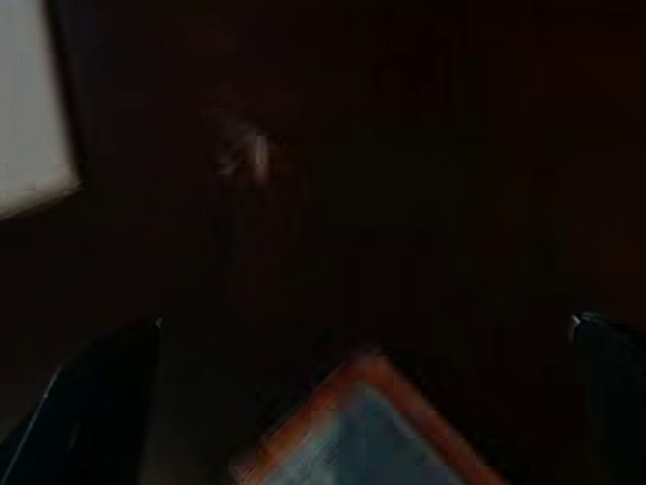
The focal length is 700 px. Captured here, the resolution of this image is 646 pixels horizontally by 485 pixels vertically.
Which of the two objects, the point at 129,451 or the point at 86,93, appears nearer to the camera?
the point at 129,451

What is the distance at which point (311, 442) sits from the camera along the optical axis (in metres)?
0.163

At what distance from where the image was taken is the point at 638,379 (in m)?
0.091

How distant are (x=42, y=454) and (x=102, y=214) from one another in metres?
0.132

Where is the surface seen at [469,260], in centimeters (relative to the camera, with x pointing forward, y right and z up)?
(17.7, 3.7, -0.5)

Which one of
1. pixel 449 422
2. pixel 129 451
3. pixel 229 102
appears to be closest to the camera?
pixel 129 451

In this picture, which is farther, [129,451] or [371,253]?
[371,253]

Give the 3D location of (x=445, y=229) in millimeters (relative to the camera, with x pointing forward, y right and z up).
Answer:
(182, 32, 3)

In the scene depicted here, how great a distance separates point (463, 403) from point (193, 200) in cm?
9.1

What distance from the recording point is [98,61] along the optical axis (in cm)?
22.4

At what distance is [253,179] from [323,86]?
36mm

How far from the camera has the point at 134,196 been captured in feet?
0.656

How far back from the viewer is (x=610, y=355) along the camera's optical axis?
3.93 inches

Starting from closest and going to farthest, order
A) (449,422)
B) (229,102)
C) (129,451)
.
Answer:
(129,451), (449,422), (229,102)

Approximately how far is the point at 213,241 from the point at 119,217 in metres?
0.030

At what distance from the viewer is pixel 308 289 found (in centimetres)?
18.0

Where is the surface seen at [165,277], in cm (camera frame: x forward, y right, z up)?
(18.7, -4.2, -0.9)

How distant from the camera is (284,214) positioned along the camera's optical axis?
0.191m

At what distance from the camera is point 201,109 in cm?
21.0

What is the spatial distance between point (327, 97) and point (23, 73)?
0.101 meters

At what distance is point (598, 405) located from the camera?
0.102 metres

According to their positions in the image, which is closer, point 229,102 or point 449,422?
point 449,422

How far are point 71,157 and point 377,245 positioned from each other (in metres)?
0.098
